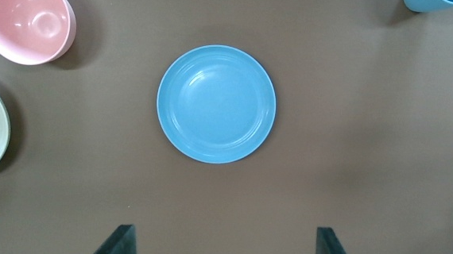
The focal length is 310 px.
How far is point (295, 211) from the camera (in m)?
0.566
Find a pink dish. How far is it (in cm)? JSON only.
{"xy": [34, 18], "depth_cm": 50.2}
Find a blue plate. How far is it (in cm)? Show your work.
Position in the image: (216, 95)
Endpoints: (156, 104), (275, 104)
Apparent span = 275 - 156 = 119 px
Real span ~ 20.1 cm
Distance = focal length * real span / apparent span = 310 * 20.1 / 119 = 52.4 cm
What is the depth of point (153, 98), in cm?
53.7
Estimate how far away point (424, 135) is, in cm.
54.5
